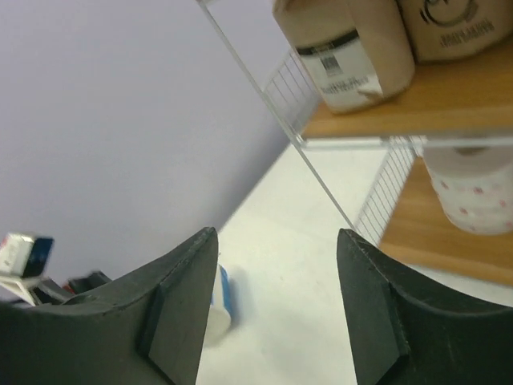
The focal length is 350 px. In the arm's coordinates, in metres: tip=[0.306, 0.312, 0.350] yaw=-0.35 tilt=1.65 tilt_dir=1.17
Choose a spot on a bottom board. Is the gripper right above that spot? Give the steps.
Bottom board: pixel (506, 260)
Spot straight below the gripper: below the picture
Gap right in the picture ~ 0.113 m
Gap up in the picture ~ 0.139 m
Picture right, in the arm's axes = (cos(yaw), sin(yaw)) = (cos(-0.35), sin(-0.35)) = (0.939, -0.343)
Picture up, in the arm's axes = (-sin(yaw), cos(yaw)) = (0.343, 0.939)
Move = gap right * picture right + gap up * picture up = 0.113 * (0.939, -0.343) + 0.139 * (0.343, 0.939) = (0.154, 0.092) m
Goal = tip + move = (0.306, 0.312) + (0.154, 0.092) = (0.460, 0.404) m
Length of the move = sqrt(0.154**2 + 0.092**2) = 0.179 m
Lined up (within 0.02 m)? 0.179 >= 0.02, so no
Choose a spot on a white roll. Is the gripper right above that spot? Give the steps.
White roll: pixel (478, 184)
Spot straight below the gripper: below the picture
Gap right in the picture ~ 0.112 m
Gap up in the picture ~ 0.177 m
Picture right, in the arm's axes = (cos(yaw), sin(yaw)) = (cos(-0.35), sin(-0.35)) = (0.939, -0.343)
Picture up, in the arm's axes = (-sin(yaw), cos(yaw)) = (0.343, 0.939)
Move = gap right * picture right + gap up * picture up = 0.112 * (0.939, -0.343) + 0.177 * (0.343, 0.939) = (0.166, 0.128) m
Goal = tip + move = (0.306, 0.312) + (0.166, 0.128) = (0.472, 0.440) m
Length of the move = sqrt(0.166**2 + 0.128**2) = 0.210 m
Lined up (within 0.02 m)? 0.210 >= 0.02, so no
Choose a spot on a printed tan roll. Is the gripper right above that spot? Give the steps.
Printed tan roll: pixel (346, 35)
Spot straight below the gripper: below the picture
Gap right in the picture ~ 0.053 m
Gap up in the picture ~ 0.196 m
Picture right, in the arm's axes = (cos(yaw), sin(yaw)) = (cos(-0.35), sin(-0.35)) = (0.939, -0.343)
Picture up, in the arm's axes = (-sin(yaw), cos(yaw)) = (0.343, 0.939)
Move = gap right * picture right + gap up * picture up = 0.053 * (0.939, -0.343) + 0.196 * (0.343, 0.939) = (0.117, 0.166) m
Goal = tip + move = (0.306, 0.312) + (0.117, 0.166) = (0.423, 0.478) m
Length of the move = sqrt(0.117**2 + 0.166**2) = 0.203 m
Lined up (within 0.02 m)? 0.203 >= 0.02, so no
